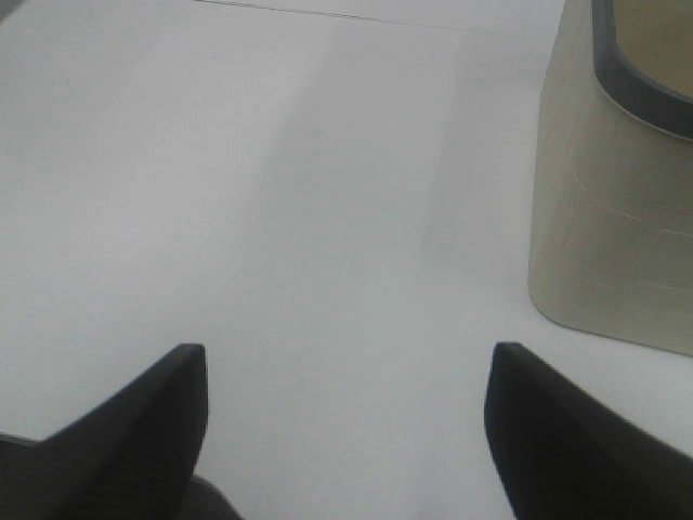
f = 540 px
Q1. Going 0.09 m along the direction the fingers point: short of the beige bin at (612, 221) still?
Options: Yes | No
A1. Yes

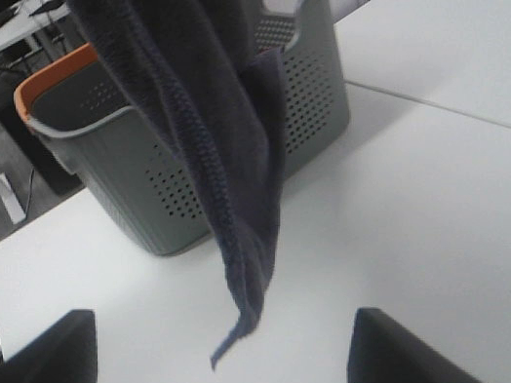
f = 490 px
Q2. Going 0.25 m along the direction the fingers point: short of the grey perforated basket at (98, 136) still?
Options: No | Yes
A2. Yes

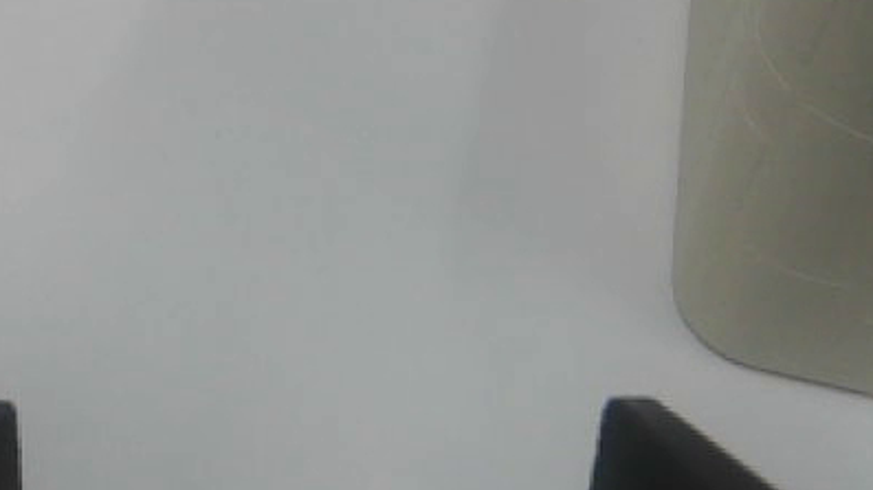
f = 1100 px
Q3. Going 0.15 m along the direction the fingers point: short of the beige bin at (843, 148) still?
Options: No | Yes
A3. Yes

